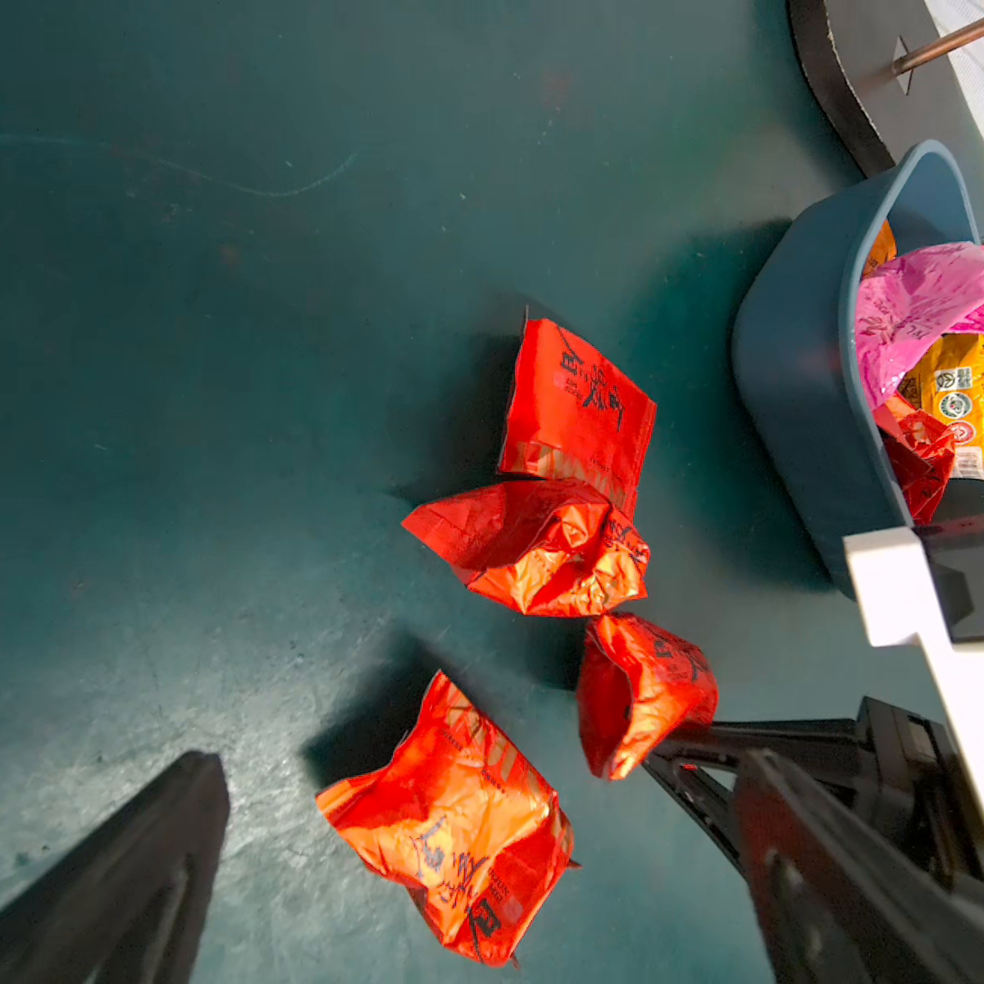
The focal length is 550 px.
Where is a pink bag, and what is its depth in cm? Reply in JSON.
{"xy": [946, 289], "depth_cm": 25.1}
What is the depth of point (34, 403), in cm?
13.8
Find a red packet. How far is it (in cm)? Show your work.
Location: (454, 825)
Edges: (392, 757), (540, 906)
Size in pixels = sqrt((540 - 392)^2 + (906 - 757)^2) = 210 px
True size: about 6.6 cm
Distance = focal length * true size / size in pixels = 550 * 6.6 / 210 = 17.3 cm
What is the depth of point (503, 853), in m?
0.185
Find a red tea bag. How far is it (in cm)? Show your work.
Location: (542, 548)
Edges: (430, 548), (648, 548)
Size in pixels = 648 - 430 = 218 px
True size: about 7.2 cm
Distance = focal length * true size / size in pixels = 550 * 7.2 / 218 = 18.2 cm
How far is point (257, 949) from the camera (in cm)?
17.1
